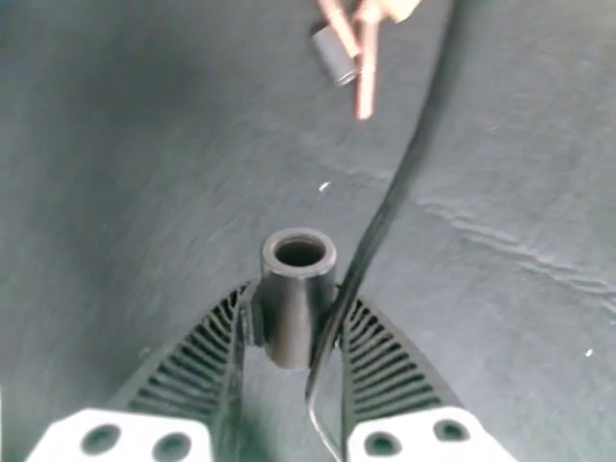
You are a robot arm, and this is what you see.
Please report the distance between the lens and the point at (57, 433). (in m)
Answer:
0.073 m.
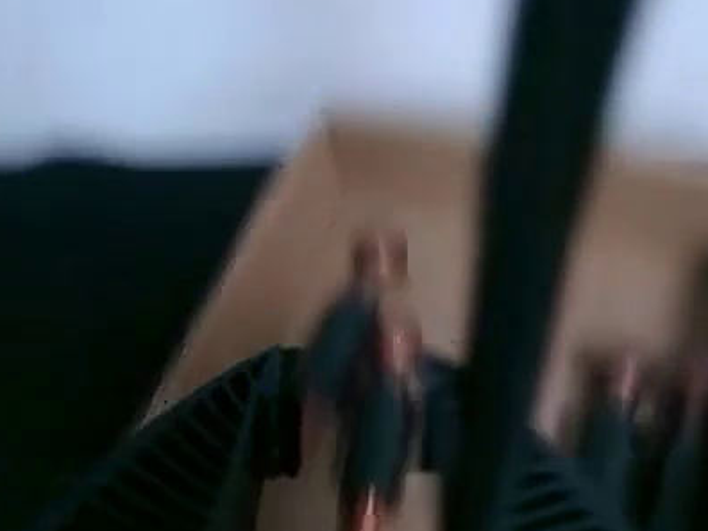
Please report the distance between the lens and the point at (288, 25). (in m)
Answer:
0.282 m.
